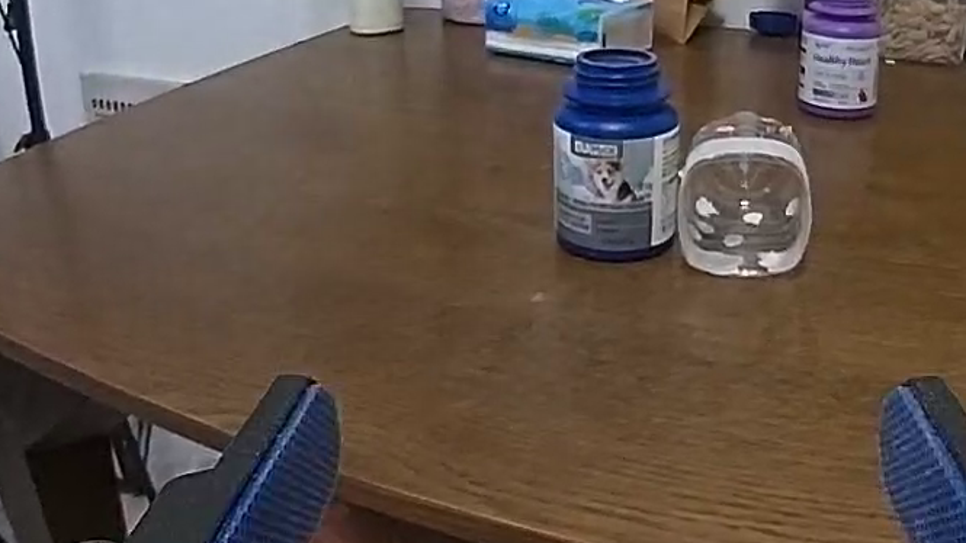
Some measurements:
in this photo, which way does the purple jar seen at [838, 68] have to slide to end up at the blue jar seen at [618, 151]: right or left?
Answer:
Left
Is the gripper opening of 2.7 centimetres too narrow to fit around the blue jar seen at [618, 151]?
Answer:
Yes
does moving the purple jar seen at [838, 68] to the blue jar seen at [618, 151] mean bringing it closer to the camera or farther from the camera?
Answer:
Closer
If the blue jar seen at [618, 151] were slid to the purple jar seen at [838, 68], which way would it move in the image, down or up?
Answer:
Up
